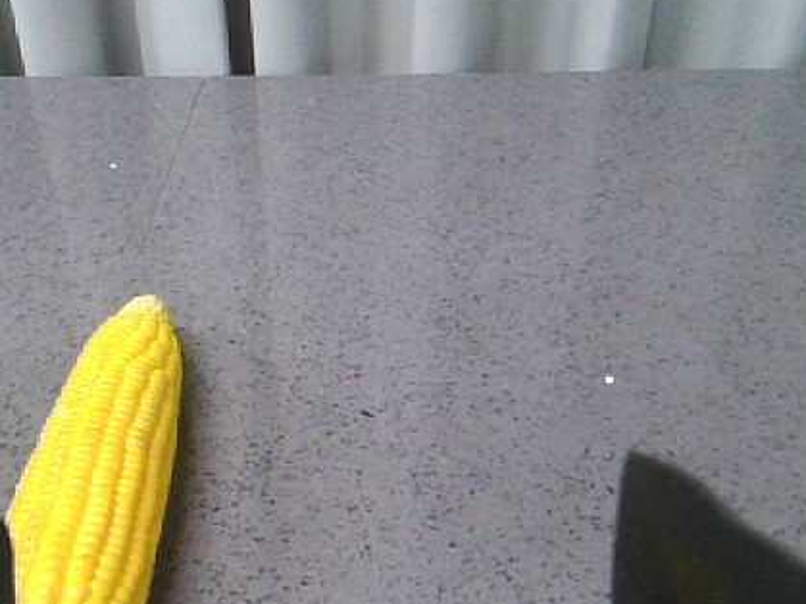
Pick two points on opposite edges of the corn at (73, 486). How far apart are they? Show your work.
Real size ≈ 4.8 cm
Endpoints: (22, 476), (164, 504)
Size in pixels = √((164 - 22)² + (504 - 476)²) = 145 px
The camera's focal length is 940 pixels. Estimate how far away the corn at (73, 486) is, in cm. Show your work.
Distance from the camera = focal length · real size / size in pixels = 940 · 4.8 / 145 = 31.1 cm
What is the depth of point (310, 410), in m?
0.40
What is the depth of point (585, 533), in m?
0.34
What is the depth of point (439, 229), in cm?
51.2
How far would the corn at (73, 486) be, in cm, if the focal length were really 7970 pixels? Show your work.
Distance from the camera = focal length · real size / size in pixels = 7970 · 4.8 / 145 = 263.8 cm
